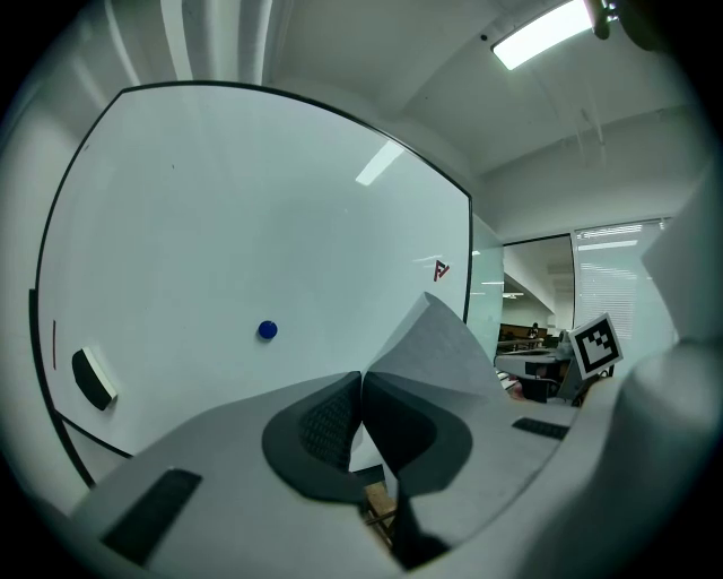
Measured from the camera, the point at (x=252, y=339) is 24.5 cm away.
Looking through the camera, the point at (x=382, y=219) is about 35.0 cm away.
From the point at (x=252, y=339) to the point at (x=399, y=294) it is 29.7 cm.
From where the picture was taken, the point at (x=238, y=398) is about 23.0 cm away.
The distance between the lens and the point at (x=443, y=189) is 44.6 cm.
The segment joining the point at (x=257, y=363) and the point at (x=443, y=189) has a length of 63.5 cm.
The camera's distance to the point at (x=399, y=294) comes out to 36.8 cm.
